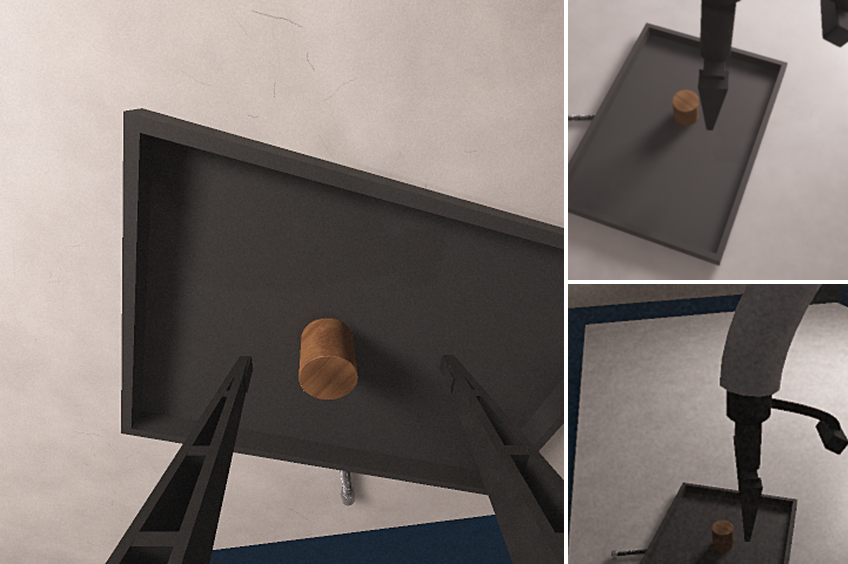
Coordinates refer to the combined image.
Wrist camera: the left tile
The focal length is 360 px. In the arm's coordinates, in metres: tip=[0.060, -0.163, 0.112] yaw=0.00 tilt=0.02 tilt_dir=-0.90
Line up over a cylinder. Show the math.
Cylinder: at (327, 360)
Where the gripper would land: (338, 294)
Offset right in the image ~ -0.008 m
Offset up in the image ~ -0.020 m
Image right, in the arm's axes = (cos(yaw), sin(yaw)) = (cos(0.00), sin(0.00)) = (1.000, 0.000)
Image up, in the arm's axes = (-sin(yaw), cos(yaw)) = (0.000, 1.000)
Move = offset right * image right + offset up * image up = -0.008 * (1.000, 0.000) + (-0.020) * (0.000, 1.000) = (-0.008, -0.020) m
Target = tip + move = (0.060, -0.163) + (-0.008, -0.020) = (0.052, -0.183) m
Distance to move = sqrt((-0.008)**2 + (-0.020)**2) = 0.022 m
Lined up already (within 0.02 m)? 0.022 >= 0.02, so no
